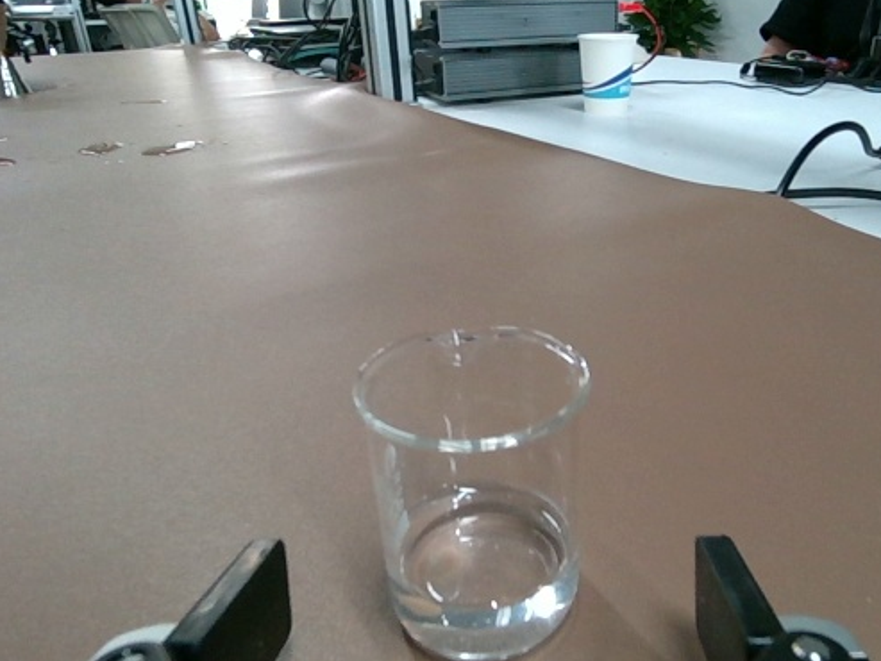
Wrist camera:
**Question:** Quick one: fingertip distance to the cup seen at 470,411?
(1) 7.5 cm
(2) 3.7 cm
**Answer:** 2

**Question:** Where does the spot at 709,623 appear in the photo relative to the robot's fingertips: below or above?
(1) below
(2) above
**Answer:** 1

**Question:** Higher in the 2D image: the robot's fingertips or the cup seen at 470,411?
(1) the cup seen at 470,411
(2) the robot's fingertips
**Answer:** 1

